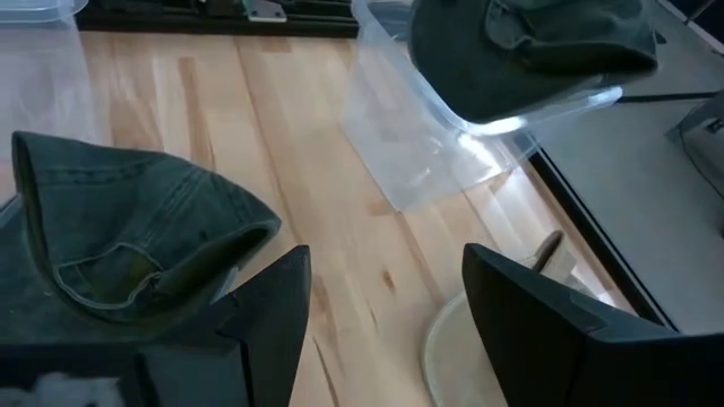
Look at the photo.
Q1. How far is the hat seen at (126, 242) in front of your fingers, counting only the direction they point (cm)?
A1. 14.9 centimeters.

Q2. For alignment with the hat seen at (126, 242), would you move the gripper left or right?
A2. Left.

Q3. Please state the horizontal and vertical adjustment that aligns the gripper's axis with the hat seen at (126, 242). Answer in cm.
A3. Left 18.7 centimeters and down 7.0 centimeters.

